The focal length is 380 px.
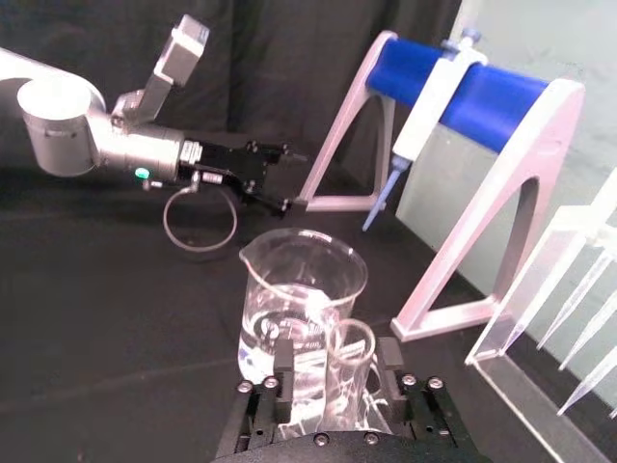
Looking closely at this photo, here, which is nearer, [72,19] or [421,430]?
[421,430]

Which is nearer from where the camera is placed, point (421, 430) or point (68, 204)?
point (421, 430)

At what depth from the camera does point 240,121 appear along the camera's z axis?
0.876m

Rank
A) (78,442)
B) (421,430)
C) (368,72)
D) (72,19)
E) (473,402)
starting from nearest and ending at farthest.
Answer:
(421,430)
(78,442)
(473,402)
(368,72)
(72,19)

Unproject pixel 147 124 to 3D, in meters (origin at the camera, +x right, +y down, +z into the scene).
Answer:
(-0.170, -0.115, 0.403)

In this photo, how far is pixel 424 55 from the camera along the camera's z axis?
0.446 m

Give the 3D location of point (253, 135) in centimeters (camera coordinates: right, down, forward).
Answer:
(-12.7, -22.6, 88.5)

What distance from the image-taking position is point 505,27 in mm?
754

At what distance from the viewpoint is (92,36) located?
26.66 inches

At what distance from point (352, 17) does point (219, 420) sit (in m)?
0.811

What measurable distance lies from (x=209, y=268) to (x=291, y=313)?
0.216 m

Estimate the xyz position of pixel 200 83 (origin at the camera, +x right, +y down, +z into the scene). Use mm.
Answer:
(-223, -308, 782)

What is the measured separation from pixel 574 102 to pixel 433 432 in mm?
310

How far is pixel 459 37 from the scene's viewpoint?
0.843 metres

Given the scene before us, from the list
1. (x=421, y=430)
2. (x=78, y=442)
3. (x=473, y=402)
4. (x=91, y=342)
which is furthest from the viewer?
(x=473, y=402)

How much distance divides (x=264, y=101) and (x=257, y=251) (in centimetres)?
64.9

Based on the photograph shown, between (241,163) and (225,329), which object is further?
(241,163)

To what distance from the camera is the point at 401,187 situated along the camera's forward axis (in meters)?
1.004

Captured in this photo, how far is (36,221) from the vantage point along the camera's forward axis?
45.6 centimetres

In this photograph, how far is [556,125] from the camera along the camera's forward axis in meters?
0.315

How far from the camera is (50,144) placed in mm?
374

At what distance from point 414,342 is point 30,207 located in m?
0.496

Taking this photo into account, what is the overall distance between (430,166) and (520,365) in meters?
0.633
